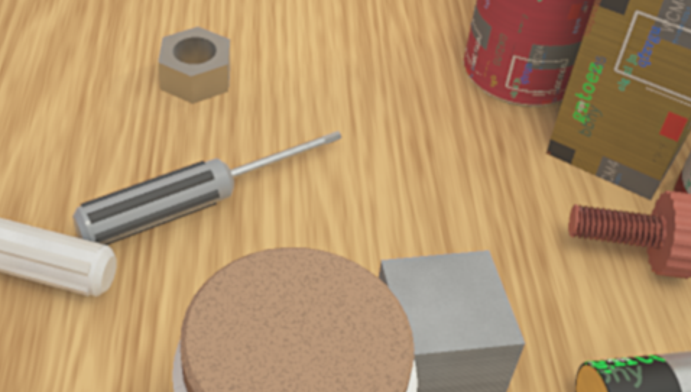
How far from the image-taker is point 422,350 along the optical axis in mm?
350

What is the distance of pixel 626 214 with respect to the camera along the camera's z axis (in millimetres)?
435

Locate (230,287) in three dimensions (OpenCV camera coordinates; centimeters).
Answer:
(-3.7, 2.9, 29.4)

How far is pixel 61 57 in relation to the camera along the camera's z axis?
51.8 centimetres

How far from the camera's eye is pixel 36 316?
0.40 m

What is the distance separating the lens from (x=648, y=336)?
0.42 metres

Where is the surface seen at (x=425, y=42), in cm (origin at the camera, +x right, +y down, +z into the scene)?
(4.8, -9.2, 55.2)

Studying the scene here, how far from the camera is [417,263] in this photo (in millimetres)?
378

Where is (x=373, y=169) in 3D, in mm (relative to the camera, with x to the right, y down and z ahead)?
(14, -13, 476)

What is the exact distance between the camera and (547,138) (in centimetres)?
50.2

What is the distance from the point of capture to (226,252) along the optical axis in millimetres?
431

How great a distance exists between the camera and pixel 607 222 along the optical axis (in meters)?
0.43
